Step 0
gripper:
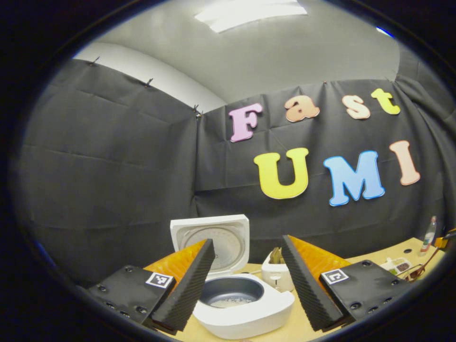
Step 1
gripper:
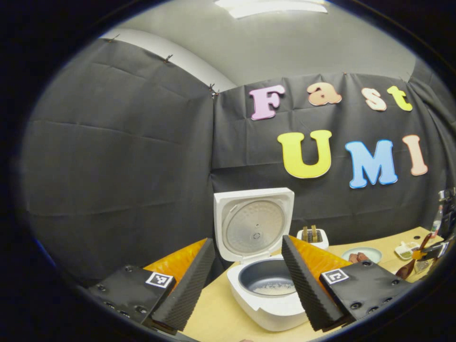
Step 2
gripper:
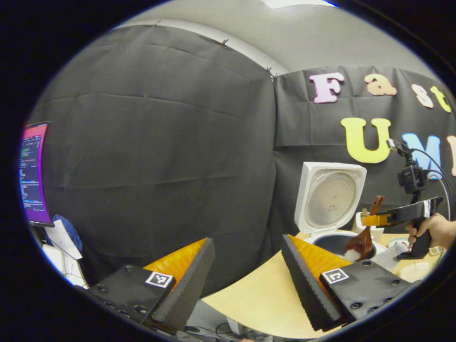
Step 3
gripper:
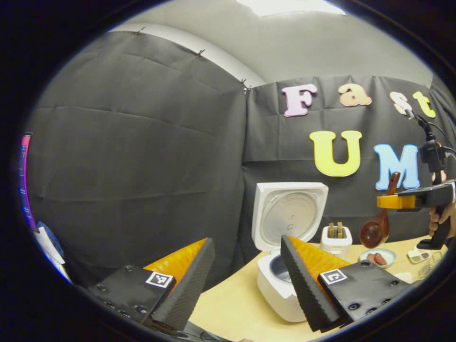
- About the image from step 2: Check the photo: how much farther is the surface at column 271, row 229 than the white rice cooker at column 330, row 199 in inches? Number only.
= 29.8
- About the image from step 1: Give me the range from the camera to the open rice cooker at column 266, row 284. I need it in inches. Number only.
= 14.9
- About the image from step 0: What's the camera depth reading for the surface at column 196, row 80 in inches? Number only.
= 97.2
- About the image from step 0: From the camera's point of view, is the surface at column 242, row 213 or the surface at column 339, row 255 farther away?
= surface at column 242, row 213
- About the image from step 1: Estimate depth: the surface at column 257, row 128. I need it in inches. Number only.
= 43.0
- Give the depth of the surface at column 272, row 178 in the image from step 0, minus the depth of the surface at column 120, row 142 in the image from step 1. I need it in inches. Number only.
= 12.1
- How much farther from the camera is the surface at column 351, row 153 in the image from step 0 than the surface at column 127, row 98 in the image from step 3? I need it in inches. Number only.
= 4.8
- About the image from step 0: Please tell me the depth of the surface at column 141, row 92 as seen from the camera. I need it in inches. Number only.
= 36.8
